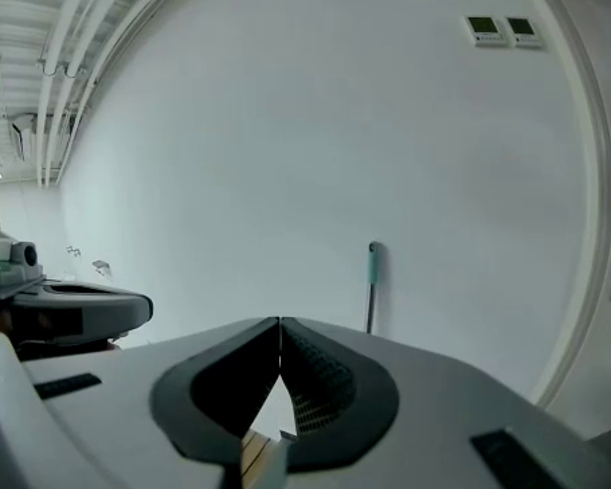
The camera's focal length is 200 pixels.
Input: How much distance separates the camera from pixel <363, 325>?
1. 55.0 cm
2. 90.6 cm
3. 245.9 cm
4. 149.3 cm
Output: 1. 55.0 cm
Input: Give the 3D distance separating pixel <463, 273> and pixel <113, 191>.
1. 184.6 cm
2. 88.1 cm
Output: 1. 184.6 cm
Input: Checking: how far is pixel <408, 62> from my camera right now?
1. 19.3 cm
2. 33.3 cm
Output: 2. 33.3 cm
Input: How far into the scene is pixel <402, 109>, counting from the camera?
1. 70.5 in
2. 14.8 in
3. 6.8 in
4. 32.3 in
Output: 2. 14.8 in
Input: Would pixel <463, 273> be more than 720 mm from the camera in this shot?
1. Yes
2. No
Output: 2. No
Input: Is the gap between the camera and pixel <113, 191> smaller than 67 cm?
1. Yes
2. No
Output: 2. No
